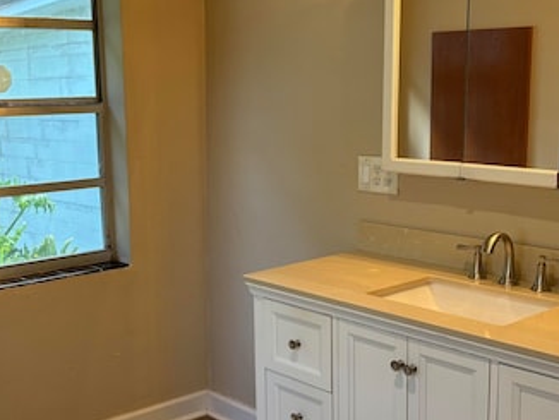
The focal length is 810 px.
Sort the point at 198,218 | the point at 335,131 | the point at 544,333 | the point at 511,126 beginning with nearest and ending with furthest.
the point at 544,333 → the point at 511,126 → the point at 335,131 → the point at 198,218

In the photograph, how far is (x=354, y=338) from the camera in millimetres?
2197

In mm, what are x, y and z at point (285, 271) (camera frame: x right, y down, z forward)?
(17, 192, 2509)

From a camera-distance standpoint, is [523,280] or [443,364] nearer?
[443,364]

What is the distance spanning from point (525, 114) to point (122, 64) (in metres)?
1.51

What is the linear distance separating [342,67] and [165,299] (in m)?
1.22

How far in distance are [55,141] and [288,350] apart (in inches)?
50.5

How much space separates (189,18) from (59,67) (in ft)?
1.91

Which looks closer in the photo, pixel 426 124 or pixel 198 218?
pixel 426 124

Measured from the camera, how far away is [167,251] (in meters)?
3.31

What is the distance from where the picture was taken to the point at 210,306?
3476 mm

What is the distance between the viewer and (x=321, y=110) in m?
2.90

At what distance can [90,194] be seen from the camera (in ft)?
10.4

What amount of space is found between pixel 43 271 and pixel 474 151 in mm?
1646

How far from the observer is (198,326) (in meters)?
3.47

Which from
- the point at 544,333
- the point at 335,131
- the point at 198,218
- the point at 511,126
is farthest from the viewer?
the point at 198,218

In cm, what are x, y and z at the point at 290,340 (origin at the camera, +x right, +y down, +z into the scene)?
(3, 38, 237)

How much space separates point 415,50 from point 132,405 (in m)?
1.81

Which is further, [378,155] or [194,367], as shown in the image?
[194,367]

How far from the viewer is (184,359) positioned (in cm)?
344

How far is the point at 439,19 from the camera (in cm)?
248

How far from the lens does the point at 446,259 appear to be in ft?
8.41

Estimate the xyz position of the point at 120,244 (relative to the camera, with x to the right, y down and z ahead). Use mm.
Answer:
(-642, 139, 3222)
